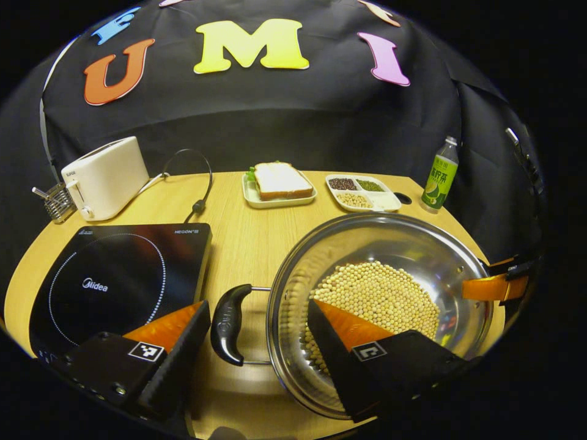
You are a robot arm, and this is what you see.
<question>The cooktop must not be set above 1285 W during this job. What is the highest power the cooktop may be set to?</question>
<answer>The cooktop may be set to at most 1285 W.</answer>
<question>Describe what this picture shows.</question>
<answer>A fisheye view shows a wooden table with a black cooktop, a metal pan of pale round beans, a white toaster, a sandwich, a divided tray and a bottle, in front of a black cloth with colorful letters.</answer>
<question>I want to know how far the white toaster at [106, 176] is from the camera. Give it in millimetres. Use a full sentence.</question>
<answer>From the viewpoint of this photo, the white toaster at [106, 176] is 242 mm away.</answer>
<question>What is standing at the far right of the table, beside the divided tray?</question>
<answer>It is a bottle with a green label.</answer>
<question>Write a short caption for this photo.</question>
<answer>A gripper reaches over a kitchen-style tabletop set with cooking items and food.</answer>
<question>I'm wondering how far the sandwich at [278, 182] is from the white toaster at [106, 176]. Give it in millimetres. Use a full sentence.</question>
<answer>The white toaster at [106, 176] and the sandwich at [278, 182] are 360 mm apart.</answer>
